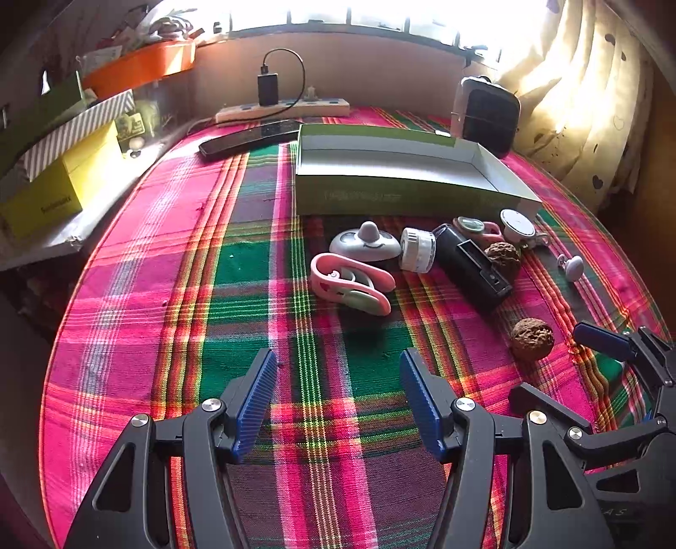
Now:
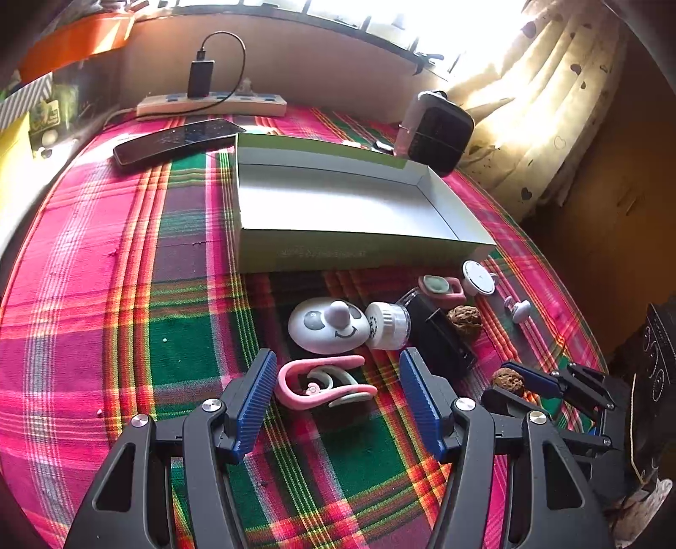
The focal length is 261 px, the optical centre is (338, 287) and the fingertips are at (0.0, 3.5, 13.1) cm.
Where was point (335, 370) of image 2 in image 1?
[359, 272]
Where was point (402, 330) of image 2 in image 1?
[427, 249]
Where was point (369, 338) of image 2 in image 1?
[398, 257]
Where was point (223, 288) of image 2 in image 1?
[284, 225]
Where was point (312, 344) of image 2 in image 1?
[345, 252]
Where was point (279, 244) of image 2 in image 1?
[327, 188]
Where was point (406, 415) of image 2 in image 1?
[432, 332]
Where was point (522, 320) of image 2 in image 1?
[576, 277]
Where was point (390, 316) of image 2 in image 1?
[415, 236]
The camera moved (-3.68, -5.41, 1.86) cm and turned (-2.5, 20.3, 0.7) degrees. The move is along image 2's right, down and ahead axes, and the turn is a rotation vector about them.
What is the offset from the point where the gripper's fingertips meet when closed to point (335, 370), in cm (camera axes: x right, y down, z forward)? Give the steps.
Match in image 1: (359, 272)
Lens distortion: small
With the camera's turn undone = (359, 272) rotated by (2.5, -20.3, -0.7) degrees = (264, 260)
Parallax in y = 260 − 370 = -110 px
Pixels from centre = 260 − 287 = -27 px
Depth = (focal length × move down − pixels from centre × move ahead) ÷ parallax = (261 × (-5.41) − (-27) × 1.86) ÷ (-110) = (-1412.01 − (-50.22)) ÷ (-110) = -1361.79 ÷ (-110) = 12.4 cm
Right of the camera ≈ -0.1 cm
Down from the camera ≈ 4.1 cm
Offset = (right, down, depth) − fingertips = (-0.1, 4.1, 12.4) − (0.0, 3.5, 13.1) = (-0.1, 0.6, -0.7) cm
Would closing now pinch that exact spot? yes
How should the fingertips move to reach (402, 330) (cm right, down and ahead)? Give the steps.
Match in image 1: (427, 249)
Lens distortion: small
With the camera's turn undone = (427, 249) rotated by (2.5, -20.3, -0.7) degrees = (331, 239)
Parallax in y = 239 − 330 = -91 px
Pixels from centre = 239 − 287 = -48 px
Depth = (focal length × move down − pixels from centre × move ahead) ÷ parallax = (261 × (-5.41) − (-48) × 1.86) ÷ (-91) = (-1412.01 − (-89.28)) ÷ (-91) = -1322.73 ÷ (-91) = 14.5 cm
Right of the camera ≈ 3.7 cm
Down from the camera ≈ 2.5 cm
Offset = (right, down, depth) − fingertips = (3.7, 2.5, 14.5) − (0.0, 3.5, 13.1) = (3.7, -1.0, 1.4) cm
Would closing now pinch that exact spot? no
